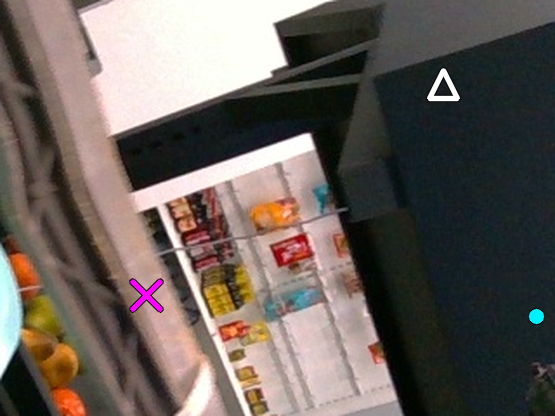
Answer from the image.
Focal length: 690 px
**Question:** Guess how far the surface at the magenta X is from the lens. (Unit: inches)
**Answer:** ~5.5 inches

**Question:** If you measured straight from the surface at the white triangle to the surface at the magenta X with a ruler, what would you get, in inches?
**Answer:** ~9.8 inches

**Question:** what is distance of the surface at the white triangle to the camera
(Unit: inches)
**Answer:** ~13.8 inches

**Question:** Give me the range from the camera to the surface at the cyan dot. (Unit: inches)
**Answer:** ~15.2 inches

